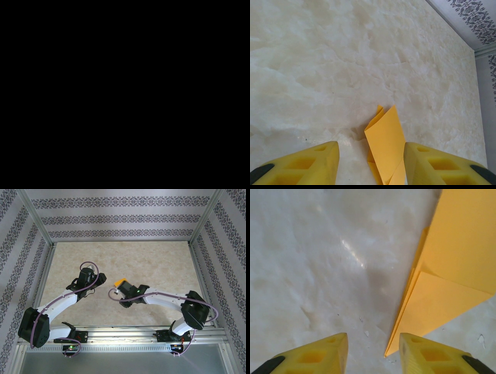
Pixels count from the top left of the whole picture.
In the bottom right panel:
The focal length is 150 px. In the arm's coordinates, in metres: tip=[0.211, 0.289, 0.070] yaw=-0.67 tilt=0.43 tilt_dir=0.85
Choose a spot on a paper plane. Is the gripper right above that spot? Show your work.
Paper plane: pixel (449, 270)
Where the gripper would land: (372, 316)
Gap right in the picture ≈ 0.082 m
Gap up in the picture ≈ 0.048 m
Picture right, in the arm's axes = (cos(yaw), sin(yaw)) = (cos(-0.67), sin(-0.67)) = (0.784, -0.621)
Picture up, in the arm's axes = (-sin(yaw), cos(yaw)) = (0.621, 0.784)
Move = gap right · picture right + gap up · picture up = 0.082 · (0.784, -0.621) + 0.048 · (0.621, 0.784) = (0.094, -0.013) m
Goal = tip + move = (0.211, 0.289) + (0.094, -0.013) = (0.305, 0.276) m
Length of the move = √(0.094² + (-0.013)²) = 0.095 m
Lined up (within 0.02 m)? 0.095 ≥ 0.02, so no
